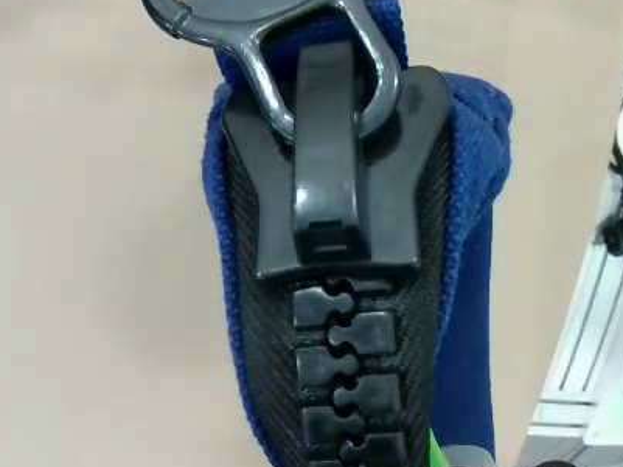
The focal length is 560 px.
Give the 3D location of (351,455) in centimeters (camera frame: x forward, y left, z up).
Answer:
(6.8, -0.5, -2.8)

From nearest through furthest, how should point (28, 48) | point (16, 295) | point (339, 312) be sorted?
point (339, 312)
point (28, 48)
point (16, 295)

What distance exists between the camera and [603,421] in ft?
1.795

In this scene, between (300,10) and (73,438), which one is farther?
(73,438)

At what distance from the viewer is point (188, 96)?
32.5cm

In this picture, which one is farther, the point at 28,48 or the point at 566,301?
the point at 566,301

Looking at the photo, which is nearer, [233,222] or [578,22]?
[233,222]

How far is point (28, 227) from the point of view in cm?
34.1

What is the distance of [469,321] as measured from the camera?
142 mm

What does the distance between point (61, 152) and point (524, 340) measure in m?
0.336

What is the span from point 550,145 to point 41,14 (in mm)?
334

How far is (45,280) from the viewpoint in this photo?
1.150 ft

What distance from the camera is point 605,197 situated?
0.484 meters

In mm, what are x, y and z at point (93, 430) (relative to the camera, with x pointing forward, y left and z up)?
(382, 163, -145)

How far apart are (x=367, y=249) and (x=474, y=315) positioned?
8.5 centimetres

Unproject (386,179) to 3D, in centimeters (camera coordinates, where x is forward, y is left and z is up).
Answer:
(7.5, -1.0, 0.7)

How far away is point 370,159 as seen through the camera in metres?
0.077

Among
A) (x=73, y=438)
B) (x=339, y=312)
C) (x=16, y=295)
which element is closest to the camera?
(x=339, y=312)

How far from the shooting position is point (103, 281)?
1.156 ft

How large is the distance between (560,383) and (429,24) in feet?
1.363

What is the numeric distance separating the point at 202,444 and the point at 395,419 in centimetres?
35.7

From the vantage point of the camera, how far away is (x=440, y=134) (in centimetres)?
8.3

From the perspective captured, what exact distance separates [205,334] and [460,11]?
26.2cm
